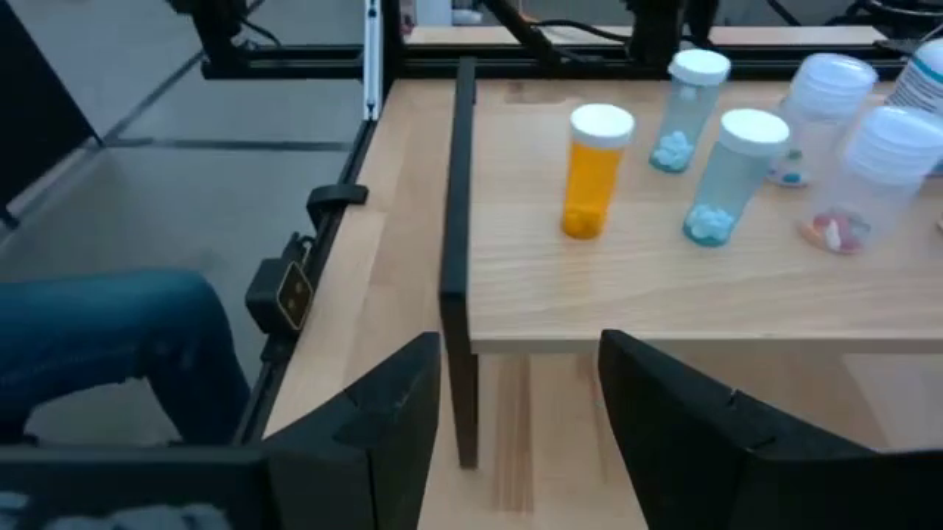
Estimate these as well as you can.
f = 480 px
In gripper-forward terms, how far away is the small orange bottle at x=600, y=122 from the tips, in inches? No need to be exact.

Around 4 inches.

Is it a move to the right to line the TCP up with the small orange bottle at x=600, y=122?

Yep.

